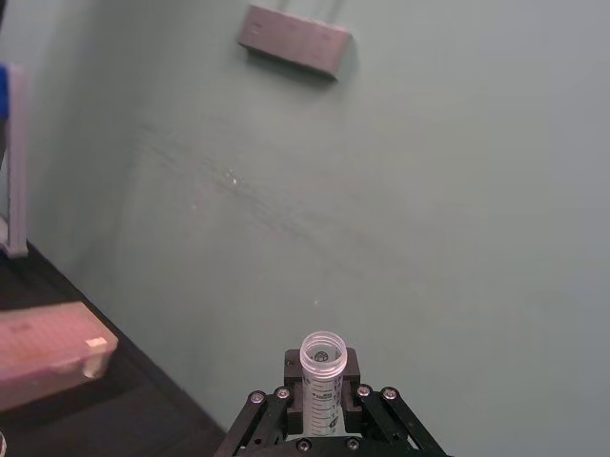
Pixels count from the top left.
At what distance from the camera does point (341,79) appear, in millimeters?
743 mm
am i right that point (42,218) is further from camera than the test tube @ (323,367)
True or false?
True
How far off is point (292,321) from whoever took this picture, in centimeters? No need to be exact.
80 cm
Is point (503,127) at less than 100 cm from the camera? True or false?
True
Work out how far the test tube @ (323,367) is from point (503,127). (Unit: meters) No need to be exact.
0.61 m
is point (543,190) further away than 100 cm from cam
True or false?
False
